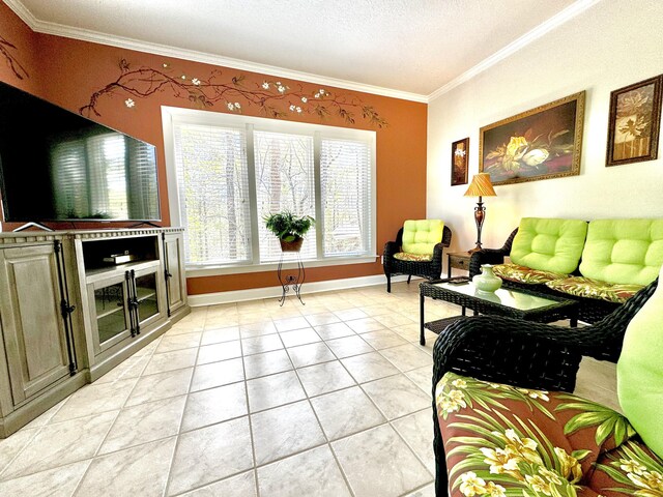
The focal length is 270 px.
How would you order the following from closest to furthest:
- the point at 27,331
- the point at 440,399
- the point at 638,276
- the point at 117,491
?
1. the point at 440,399
2. the point at 117,491
3. the point at 27,331
4. the point at 638,276

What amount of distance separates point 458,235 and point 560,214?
46.3 inches

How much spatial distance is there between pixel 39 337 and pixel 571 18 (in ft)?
14.3

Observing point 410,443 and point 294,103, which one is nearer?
point 410,443

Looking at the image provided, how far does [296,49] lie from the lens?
8.90 ft

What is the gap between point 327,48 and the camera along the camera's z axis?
106 inches

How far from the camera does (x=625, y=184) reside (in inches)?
81.4

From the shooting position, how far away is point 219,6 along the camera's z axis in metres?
2.15

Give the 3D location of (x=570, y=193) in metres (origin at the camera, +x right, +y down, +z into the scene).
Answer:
(2.15, -0.50, 2.42)

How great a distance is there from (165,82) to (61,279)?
7.34ft

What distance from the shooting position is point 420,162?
397cm

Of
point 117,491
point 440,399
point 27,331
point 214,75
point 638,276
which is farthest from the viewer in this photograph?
point 214,75

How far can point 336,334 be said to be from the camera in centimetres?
219

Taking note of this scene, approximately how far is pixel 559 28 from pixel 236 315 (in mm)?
3983

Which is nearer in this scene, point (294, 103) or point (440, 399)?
point (440, 399)

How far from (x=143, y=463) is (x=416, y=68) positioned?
13.0ft

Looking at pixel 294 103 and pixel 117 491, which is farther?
pixel 294 103

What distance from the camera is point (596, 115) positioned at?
7.24 feet

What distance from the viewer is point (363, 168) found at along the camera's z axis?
11.9 feet

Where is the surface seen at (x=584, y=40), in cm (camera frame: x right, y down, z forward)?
(210, -172, 222)

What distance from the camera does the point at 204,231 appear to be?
2.99 meters

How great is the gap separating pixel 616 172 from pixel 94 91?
456 centimetres

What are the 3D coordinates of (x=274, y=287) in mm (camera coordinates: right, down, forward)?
(-714, 482, 3328)
